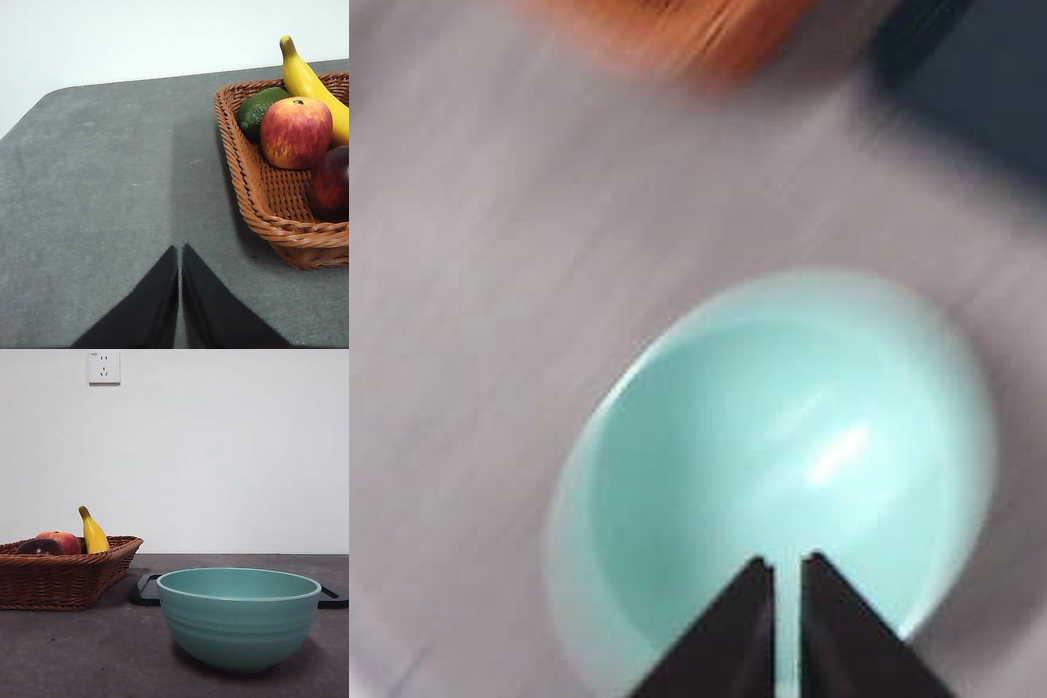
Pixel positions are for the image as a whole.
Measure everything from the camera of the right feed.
<question>Can you tell if pixel (x=893, y=196) is closer to the camera than pixel (x=390, y=13)? Answer yes or no.</question>
<answer>yes</answer>
<question>So which is further, pixel (x=460, y=377) or the teal bowl seen at (x=776, y=482)?</question>
<answer>pixel (x=460, y=377)</answer>
<question>How far into the scene is pixel (x=879, y=129), counting from the camera (centimetres)? A rough figure will do. Leave out the unit.</question>
<answer>41</answer>
<question>Tell me how far into the scene pixel (x=412, y=81) sits, measured from the camera. Measure in centimetres. A rough figure will do. Leave out the unit.</question>
<answer>51</answer>
